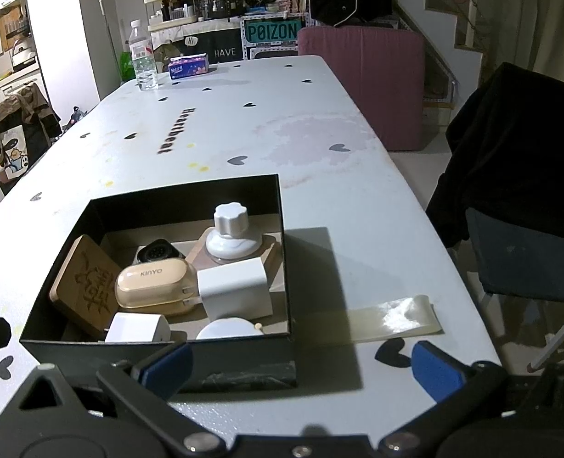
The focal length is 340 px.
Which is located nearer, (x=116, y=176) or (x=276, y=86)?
(x=116, y=176)

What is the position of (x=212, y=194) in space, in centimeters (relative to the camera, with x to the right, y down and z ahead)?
(-6.4, -3.3, 31.4)

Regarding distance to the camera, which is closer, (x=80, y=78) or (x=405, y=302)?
(x=405, y=302)

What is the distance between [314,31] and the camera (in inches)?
63.91

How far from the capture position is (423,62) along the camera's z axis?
1.668m

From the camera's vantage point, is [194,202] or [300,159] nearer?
[194,202]

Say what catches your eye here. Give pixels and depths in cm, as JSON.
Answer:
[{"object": "black box", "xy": [236, 367], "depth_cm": 19.4}, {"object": "wooden carved block", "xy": [87, 285], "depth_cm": 24.8}, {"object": "smartwatch", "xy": [158, 251], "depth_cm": 31.9}, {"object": "white charger cube", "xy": [236, 287], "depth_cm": 23.4}, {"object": "beige KINYO case", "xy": [153, 283], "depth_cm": 25.0}, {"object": "white knobbed suction holder", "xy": [231, 232], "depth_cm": 28.6}]

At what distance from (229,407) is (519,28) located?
308.2 cm

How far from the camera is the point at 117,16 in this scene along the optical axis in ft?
6.423

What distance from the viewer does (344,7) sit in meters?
1.588

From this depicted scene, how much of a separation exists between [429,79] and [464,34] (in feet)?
1.385

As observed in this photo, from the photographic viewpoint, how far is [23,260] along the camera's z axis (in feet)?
1.146

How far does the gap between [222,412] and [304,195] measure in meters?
0.260

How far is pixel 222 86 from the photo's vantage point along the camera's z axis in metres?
0.812

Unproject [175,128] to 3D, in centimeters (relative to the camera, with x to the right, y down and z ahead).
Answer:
(-20.2, -19.2, 60.8)

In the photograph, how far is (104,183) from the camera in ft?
1.549

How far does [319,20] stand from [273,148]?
1599 millimetres

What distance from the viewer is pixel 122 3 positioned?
6.258 ft
